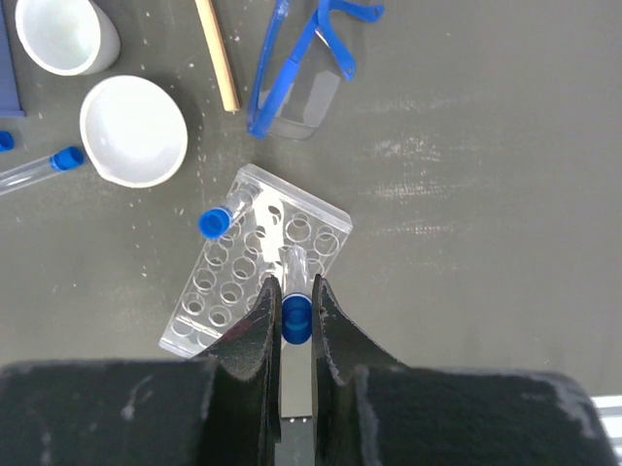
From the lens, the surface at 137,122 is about 233mm away.
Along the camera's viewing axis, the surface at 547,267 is 268mm out.
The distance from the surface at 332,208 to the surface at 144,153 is 126mm.
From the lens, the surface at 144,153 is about 239mm away.
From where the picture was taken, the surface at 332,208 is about 258mm away.
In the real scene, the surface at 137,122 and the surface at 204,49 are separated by 61mm, point to point.
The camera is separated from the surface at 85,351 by 298mm.
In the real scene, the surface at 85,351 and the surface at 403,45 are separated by 321mm, point to point.
